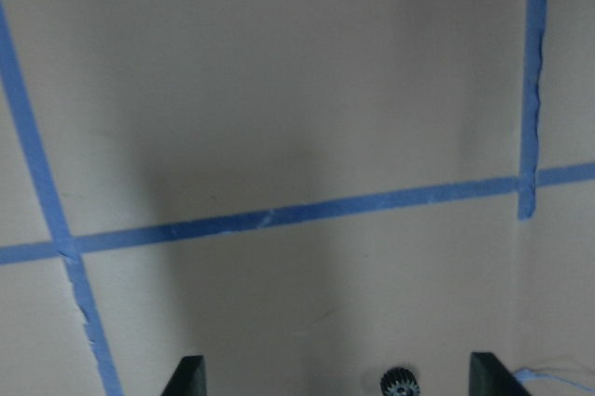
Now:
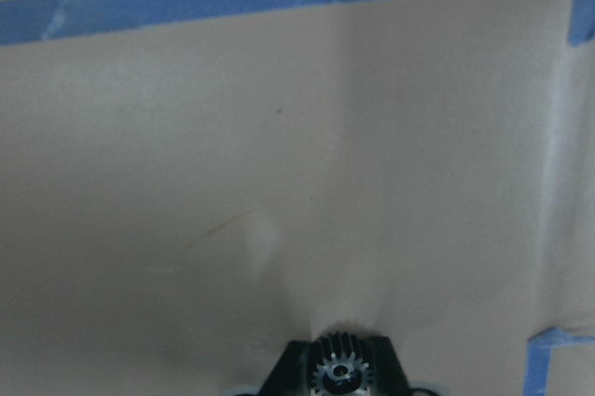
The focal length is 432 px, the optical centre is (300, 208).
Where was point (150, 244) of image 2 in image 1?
[295, 320]
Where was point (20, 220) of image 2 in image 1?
[234, 308]
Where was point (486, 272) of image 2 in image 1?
[478, 336]
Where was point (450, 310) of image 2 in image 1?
[458, 357]
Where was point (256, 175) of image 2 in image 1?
[353, 286]
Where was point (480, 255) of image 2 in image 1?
[475, 327]
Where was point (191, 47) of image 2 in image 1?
[325, 229]
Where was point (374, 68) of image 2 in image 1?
[415, 235]
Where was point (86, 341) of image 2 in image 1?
[256, 371]
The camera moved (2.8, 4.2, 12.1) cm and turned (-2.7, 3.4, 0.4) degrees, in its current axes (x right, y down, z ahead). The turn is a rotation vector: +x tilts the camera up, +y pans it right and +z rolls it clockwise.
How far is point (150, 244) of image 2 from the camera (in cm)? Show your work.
Match in image 1: (295, 320)
Lens distortion: small
With the camera's turn undone = (295, 320) rotated by (2.7, -3.4, -0.4) degrees = (270, 299)
Parallax in x = 270 - 150 = 120 px
Pixels from centre = 270 - 300 = -30 px
Depth = (focal length * move right - pixels from centre * move ahead) / parallax = (432 * 2.8 - (-30) * 12.1) / 120 = (1209.6 - (-363)) / 120 = 1572.6 / 120 = 13.1 cm
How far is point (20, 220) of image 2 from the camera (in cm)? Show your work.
Match in image 1: (234, 308)
Lens distortion: small
With the camera's turn undone = (234, 308) rotated by (2.7, -3.4, -0.4) degrees = (209, 288)
Parallax in x = 209 - 20 = 189 px
Pixels from centre = 209 - 300 = -91 px
Depth = (focal length * move right - pixels from centre * move ahead) / parallax = (432 * 2.8 - (-91) * 12.1) / 189 = (1209.6 - (-1101.1)) / 189 = 2310.7 / 189 = 12.2 cm
